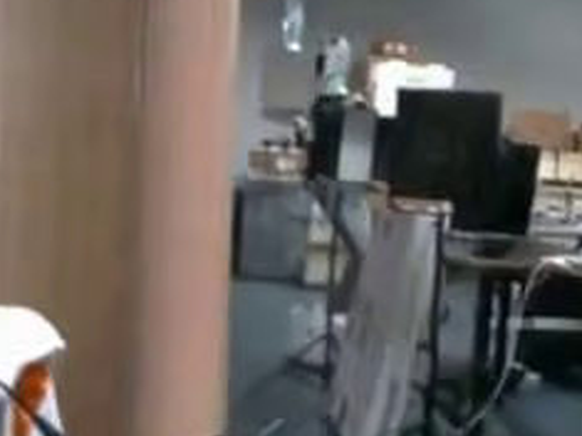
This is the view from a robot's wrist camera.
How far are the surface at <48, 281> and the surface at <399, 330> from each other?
about 1222 millimetres

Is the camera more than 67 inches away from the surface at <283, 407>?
yes

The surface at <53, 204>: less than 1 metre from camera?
no

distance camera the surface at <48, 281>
about 1895 millimetres

